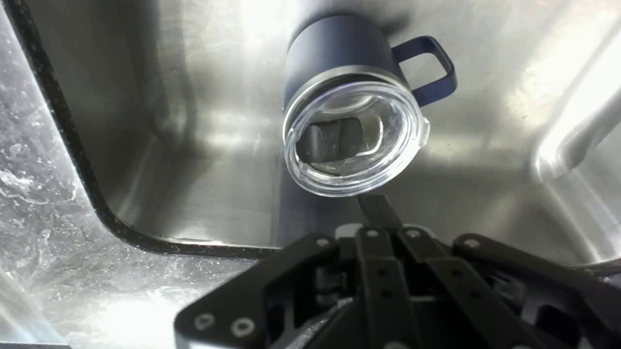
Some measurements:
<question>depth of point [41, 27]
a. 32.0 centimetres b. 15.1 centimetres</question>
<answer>b. 15.1 centimetres</answer>
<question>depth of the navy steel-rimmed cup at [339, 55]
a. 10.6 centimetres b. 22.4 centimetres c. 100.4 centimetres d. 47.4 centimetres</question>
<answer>b. 22.4 centimetres</answer>
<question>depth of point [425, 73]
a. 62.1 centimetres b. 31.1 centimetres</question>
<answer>b. 31.1 centimetres</answer>
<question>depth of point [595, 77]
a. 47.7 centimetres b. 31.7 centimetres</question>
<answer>b. 31.7 centimetres</answer>
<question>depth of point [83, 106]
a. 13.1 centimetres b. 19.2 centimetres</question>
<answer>b. 19.2 centimetres</answer>
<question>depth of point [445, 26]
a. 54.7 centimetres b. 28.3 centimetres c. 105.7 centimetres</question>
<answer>b. 28.3 centimetres</answer>
